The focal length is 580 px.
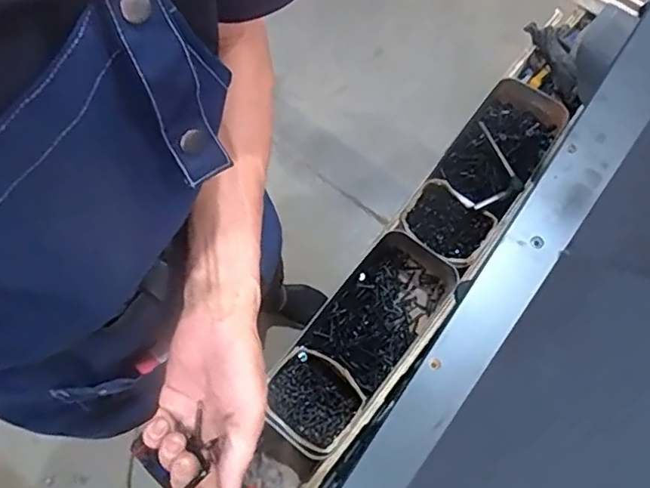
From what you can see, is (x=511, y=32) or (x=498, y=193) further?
(x=511, y=32)

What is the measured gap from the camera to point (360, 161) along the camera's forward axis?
1.513 metres

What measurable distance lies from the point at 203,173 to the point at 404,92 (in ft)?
4.650

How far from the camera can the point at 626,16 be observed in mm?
642

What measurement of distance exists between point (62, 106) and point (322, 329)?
0.582 meters

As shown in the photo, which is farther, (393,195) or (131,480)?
(393,195)

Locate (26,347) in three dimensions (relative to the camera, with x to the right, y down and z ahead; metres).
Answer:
(-0.184, 0.064, 0.372)

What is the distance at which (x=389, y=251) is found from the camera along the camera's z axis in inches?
34.76

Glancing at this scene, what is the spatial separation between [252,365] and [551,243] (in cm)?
30.0

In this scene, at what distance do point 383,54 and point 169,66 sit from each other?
58.52 inches

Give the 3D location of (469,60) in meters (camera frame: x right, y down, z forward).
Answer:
(0.407, -0.519, 1.626)

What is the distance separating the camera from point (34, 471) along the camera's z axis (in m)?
1.330

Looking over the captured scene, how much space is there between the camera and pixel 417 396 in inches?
19.56

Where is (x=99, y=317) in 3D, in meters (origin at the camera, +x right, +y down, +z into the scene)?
(-0.155, 0.051, 0.412)

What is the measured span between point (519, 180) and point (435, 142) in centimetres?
79.4

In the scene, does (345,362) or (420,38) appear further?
(420,38)

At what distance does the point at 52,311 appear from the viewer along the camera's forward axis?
35.7cm

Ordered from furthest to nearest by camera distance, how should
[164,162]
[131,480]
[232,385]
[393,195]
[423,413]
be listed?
[393,195] → [131,480] → [423,413] → [232,385] → [164,162]

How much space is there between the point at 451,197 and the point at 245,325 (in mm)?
488

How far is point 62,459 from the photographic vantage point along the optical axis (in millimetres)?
1331

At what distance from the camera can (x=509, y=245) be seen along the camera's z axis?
540 millimetres

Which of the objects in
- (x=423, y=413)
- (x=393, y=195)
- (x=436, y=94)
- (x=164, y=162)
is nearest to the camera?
(x=164, y=162)

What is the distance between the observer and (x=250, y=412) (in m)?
0.414
